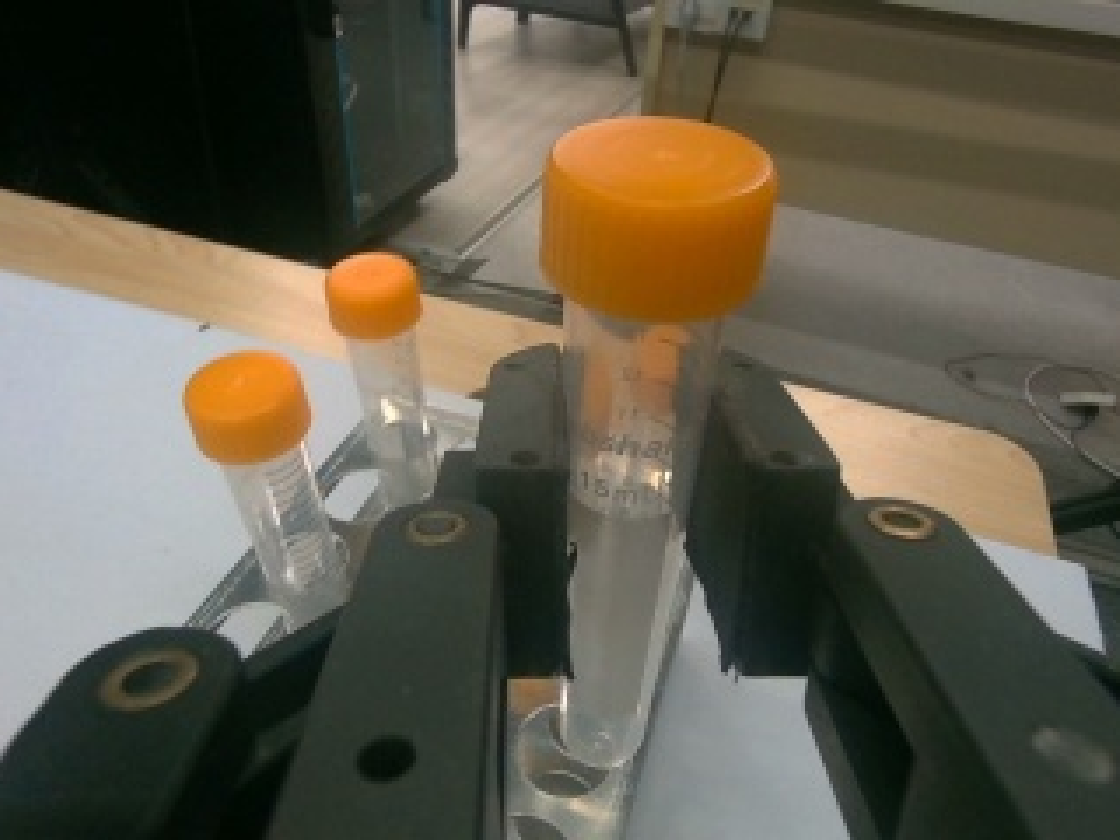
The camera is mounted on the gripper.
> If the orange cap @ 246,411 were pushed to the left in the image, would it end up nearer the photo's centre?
no
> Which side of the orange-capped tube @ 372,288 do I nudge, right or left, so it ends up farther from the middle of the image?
right
